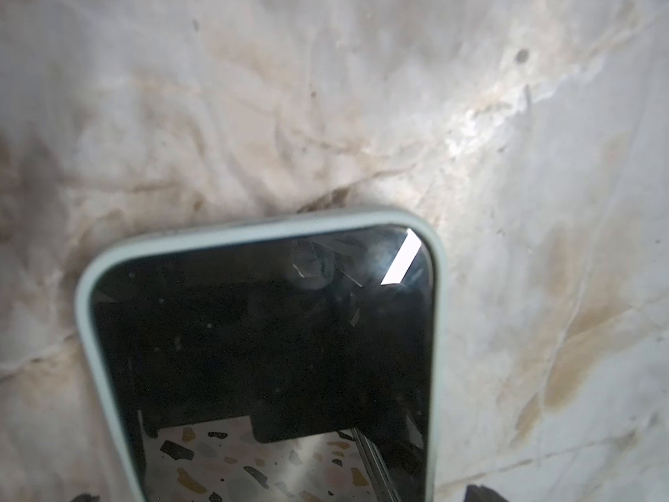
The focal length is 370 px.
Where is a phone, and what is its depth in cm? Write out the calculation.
Position in the image: (256, 334)
Edges: (104, 413), (433, 413)
Span in pixels = 433 - 104 = 329 px
Physical span ≈ 7.8 cm
Distance = focal length · physical span / span in pixels = 370 · 7.8 / 329 = 8.8 cm
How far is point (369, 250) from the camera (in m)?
0.077
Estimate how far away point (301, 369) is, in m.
0.085
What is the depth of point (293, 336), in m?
0.082
